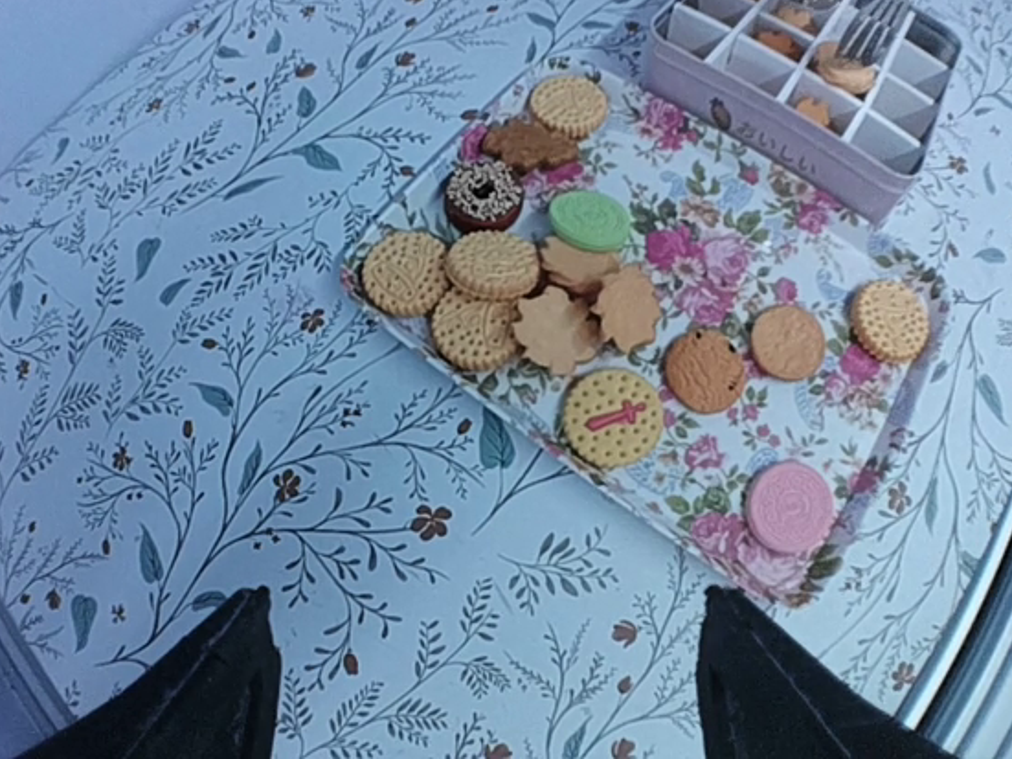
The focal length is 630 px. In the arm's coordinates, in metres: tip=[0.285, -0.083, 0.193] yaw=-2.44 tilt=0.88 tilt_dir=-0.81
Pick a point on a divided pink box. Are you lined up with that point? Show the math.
Divided pink box: pixel (708, 65)
Spot straight below the gripper: (518, 597)
Error right in the picture ≈ 0.115 m
Error up in the picture ≈ 0.266 m
Picture right, in the arm's axes = (cos(yaw), sin(yaw)) = (cos(-2.44), sin(-2.44)) = (-0.764, -0.645)
Picture up, in the arm's axes = (-sin(yaw), cos(yaw)) = (0.645, -0.764)
Move = error right · picture right + error up · picture up = 0.115 · (-0.764, -0.645) + 0.266 · (0.645, -0.764) = (0.084, -0.277) m
Goal = tip + move = (0.285, -0.083) + (0.084, -0.277) = (0.369, -0.360) m
Length of the move = √(0.084² + (-0.277)²) = 0.289 m
Lined up (within 0.02 m)? 0.289 ≥ 0.02, so no
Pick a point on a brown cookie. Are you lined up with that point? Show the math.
Brown cookie: pixel (704, 364)
Spot straight below the gripper: (518, 597)
Error right in the picture ≈ 0.094 m
Error up in the picture ≈ 0.107 m
Picture right, in the arm's axes = (cos(yaw), sin(yaw)) = (cos(-2.44), sin(-2.44)) = (-0.764, -0.645)
Picture up, in the arm's axes = (-sin(yaw), cos(yaw)) = (0.645, -0.764)
Move = error right · picture right + error up · picture up = 0.094 · (-0.764, -0.645) + 0.107 · (0.645, -0.764) = (-0.003, -0.142) m
Goal = tip + move = (0.285, -0.083) + (-0.003, -0.142) = (0.282, -0.225) m
Length of the move = √((-0.003)² + (-0.142)²) = 0.142 m
Lined up (within 0.02 m)? 0.142 ≥ 0.02, so no
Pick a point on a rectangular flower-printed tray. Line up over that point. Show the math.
Rectangular flower-printed tray: pixel (733, 239)
Spot straight below the gripper: (518, 597)
Error right in the picture ≈ 0.124 m
Error up in the picture ≈ 0.181 m
Picture right, in the arm's axes = (cos(yaw), sin(yaw)) = (cos(-2.44), sin(-2.44)) = (-0.764, -0.645)
Picture up, in the arm's axes = (-sin(yaw), cos(yaw)) = (0.645, -0.764)
Move = error right · picture right + error up · picture up = 0.124 · (-0.764, -0.645) + 0.181 · (0.645, -0.764) = (0.022, -0.218) m
Goal = tip + move = (0.285, -0.083) + (0.022, -0.218) = (0.307, -0.301) m
Length of the move = √(0.022² + (-0.218)²) = 0.219 m
Lined up to begin with (within 0.02 m)? 0.219 ≥ 0.02, so no
